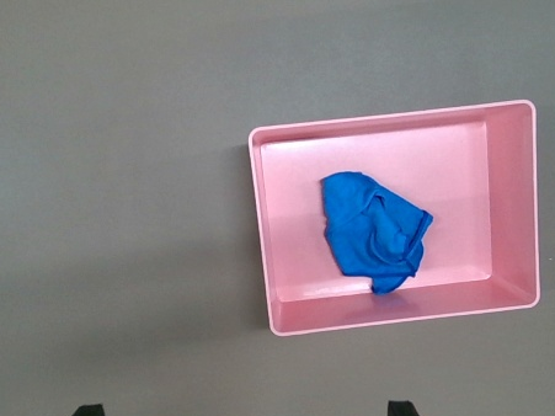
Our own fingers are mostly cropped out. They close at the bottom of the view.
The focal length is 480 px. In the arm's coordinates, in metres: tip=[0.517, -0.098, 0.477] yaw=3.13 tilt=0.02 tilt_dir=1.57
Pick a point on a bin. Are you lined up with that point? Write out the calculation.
Bin: at (265, 236)
Spot straight below the gripper: (266, 237)
Offset right in the image ≈ -0.002 m
Offset up in the image ≈ 0.000 m
Image right, in the arm's axes = (cos(yaw), sin(yaw)) = (cos(3.13), sin(3.13)) = (-1.000, 0.012)
Image up, in the arm's axes = (-sin(yaw), cos(yaw)) = (-0.012, -1.000)
Move = offset right × image right + offset up × image up = -0.002 × (-1.000, 0.012) + 0.000 × (-0.012, -1.000) = (0.002, 0.000) m
New position = tip + move = (0.517, -0.098) + (0.002, 0.000) = (0.519, -0.098) m
Length of the move = √(0.002² + 0.000²) = 0.002 m
Lined up (within 0.02 m)? 0.002 < 0.02, so yes
